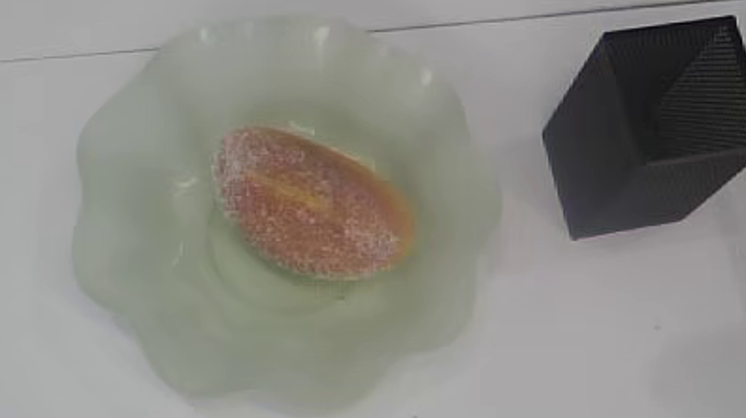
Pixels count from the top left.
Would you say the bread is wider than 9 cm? No.
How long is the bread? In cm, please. At full length, the bread measures close to 10.9 cm.
